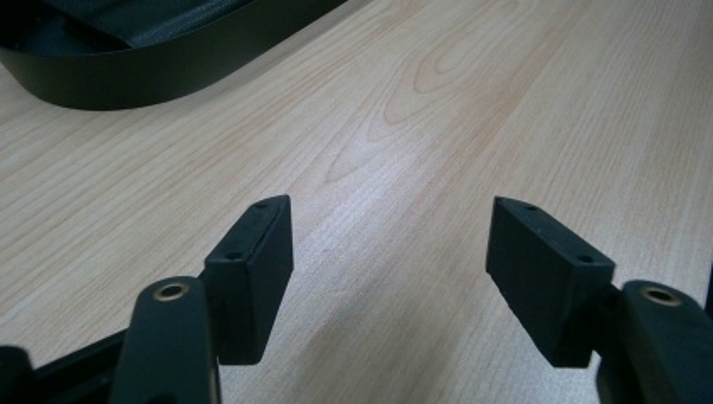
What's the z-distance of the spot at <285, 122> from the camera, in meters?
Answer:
The spot at <285, 122> sits about 0.182 m away.
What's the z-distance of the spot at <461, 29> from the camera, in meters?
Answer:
The spot at <461, 29> sits about 0.231 m away.
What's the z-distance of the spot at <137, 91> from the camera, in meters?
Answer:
The spot at <137, 91> sits about 0.182 m away.
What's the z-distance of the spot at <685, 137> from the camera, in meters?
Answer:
The spot at <685, 137> sits about 0.174 m away.
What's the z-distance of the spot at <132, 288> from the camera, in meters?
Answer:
The spot at <132, 288> sits about 0.131 m away.
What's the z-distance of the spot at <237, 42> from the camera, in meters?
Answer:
The spot at <237, 42> sits about 0.197 m away.
